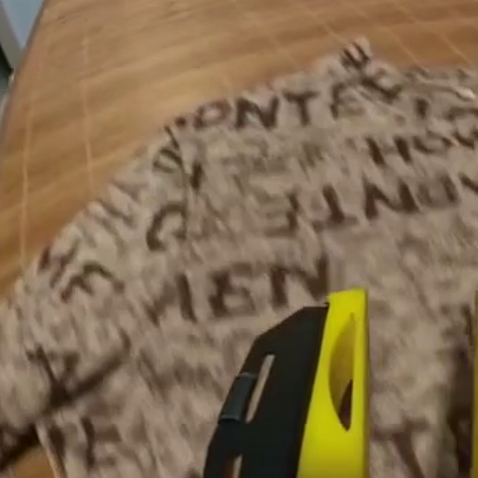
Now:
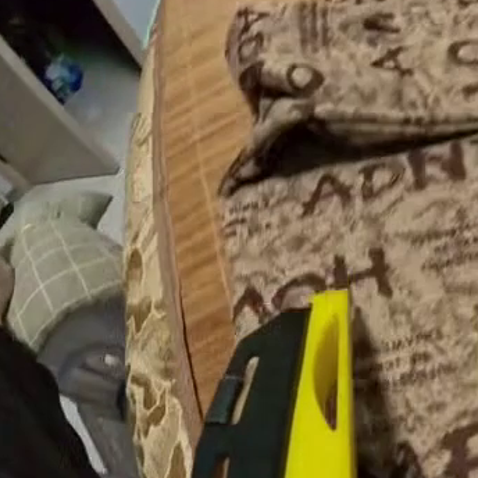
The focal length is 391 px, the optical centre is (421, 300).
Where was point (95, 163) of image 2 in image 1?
out of view
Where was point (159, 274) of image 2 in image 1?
out of view
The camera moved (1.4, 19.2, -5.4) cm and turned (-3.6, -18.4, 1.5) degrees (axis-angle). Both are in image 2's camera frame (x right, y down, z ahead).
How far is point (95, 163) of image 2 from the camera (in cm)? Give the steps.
Match in image 1: out of view, so can't triangulate
Depth ≈ 135.3 cm
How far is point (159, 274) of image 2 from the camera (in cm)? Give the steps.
Match in image 1: out of view, so can't triangulate
Depth ≈ 28.3 cm
